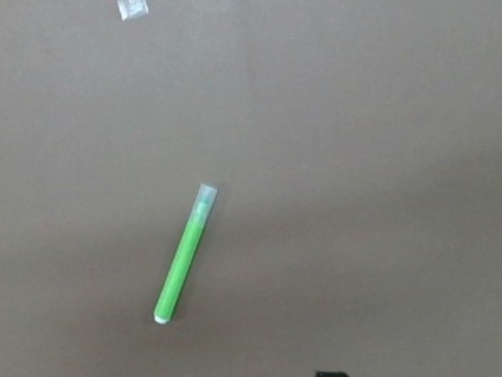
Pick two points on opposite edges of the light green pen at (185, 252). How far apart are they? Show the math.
True size: about 13.1 cm
Opposite edges: (159, 324), (211, 185)
Apparent size = sqrt((211 - 159)^2 + (324 - 185)^2) = 148 px
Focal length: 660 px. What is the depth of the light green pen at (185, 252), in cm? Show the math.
Distance = focal length * true size / apparent size = 660 * 13.1 / 148 = 58.4 cm
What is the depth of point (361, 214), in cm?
56.5
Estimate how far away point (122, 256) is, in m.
0.579
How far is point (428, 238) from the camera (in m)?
0.564
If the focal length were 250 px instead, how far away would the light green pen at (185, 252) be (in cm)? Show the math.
Distance = focal length * true size / apparent size = 250 * 13.1 / 148 = 22.1 cm
